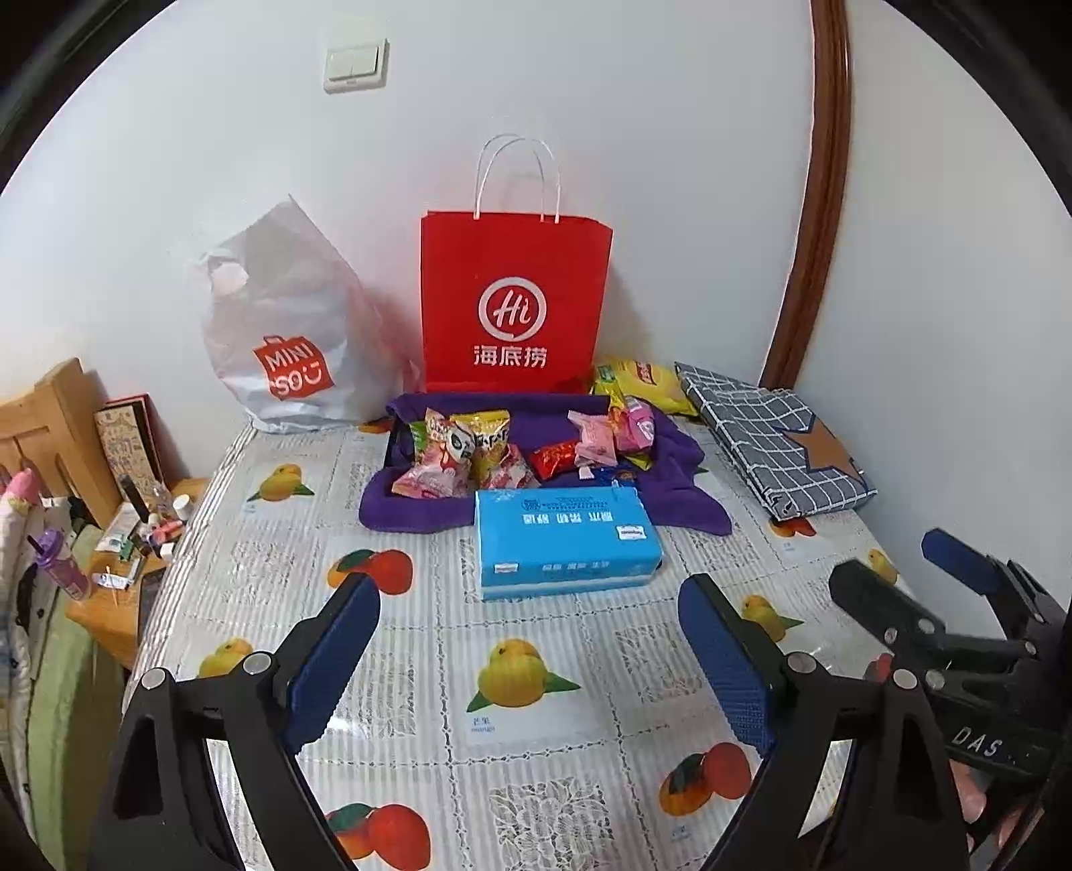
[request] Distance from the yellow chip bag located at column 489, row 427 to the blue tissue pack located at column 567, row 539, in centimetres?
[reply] About 14.9 cm
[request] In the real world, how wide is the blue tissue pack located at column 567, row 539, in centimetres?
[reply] About 9.2 cm
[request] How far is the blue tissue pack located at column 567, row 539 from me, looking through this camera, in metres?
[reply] About 0.332 m
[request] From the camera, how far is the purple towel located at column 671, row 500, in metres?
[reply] About 0.418 m
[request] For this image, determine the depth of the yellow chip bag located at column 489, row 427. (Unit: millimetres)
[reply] About 417 mm
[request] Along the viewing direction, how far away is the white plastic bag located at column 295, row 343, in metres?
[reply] About 0.414 m
